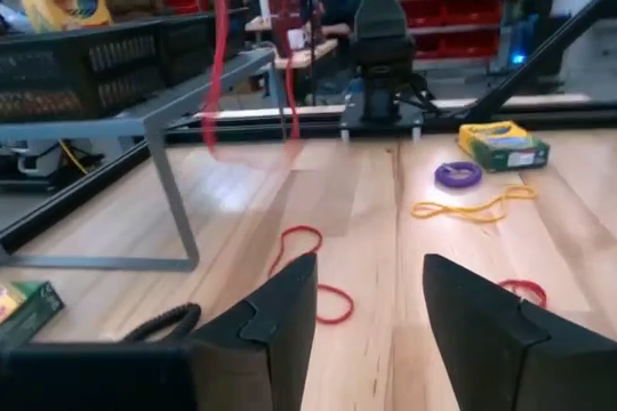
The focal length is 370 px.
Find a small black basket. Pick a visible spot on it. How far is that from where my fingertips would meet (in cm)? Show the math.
Where the fingertips would meet: pixel (373, 274), depth: about 11.0 cm
Small black basket: pixel (75, 74), depth: about 23.8 cm
Ahead = object depth - fingertip depth = 23.8 - 11.0 = 12.8 cm
Right of the fingertips: about -18.0 cm
Down from the fingertips: about -10.6 cm
Straight-line distance = sqrt(ahead^2 + right^2 + down^2) = sqrt(12.8^2 + (-18.0)^2 + (-10.6)^2) = 24.5 cm
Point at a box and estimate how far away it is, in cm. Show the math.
Location: (504, 148)
Edges: (463, 149), (545, 142)
Apparent span = sqrt((545 - 463)^2 + (149 - 142)^2) = 82 px
Actual span: about 9.5 cm
Depth = focal length * actual span / apparent span = 370 * 9.5 / 82 = 42.9 cm
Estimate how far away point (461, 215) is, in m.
0.362
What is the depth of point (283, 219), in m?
0.385
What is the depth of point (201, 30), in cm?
37.3
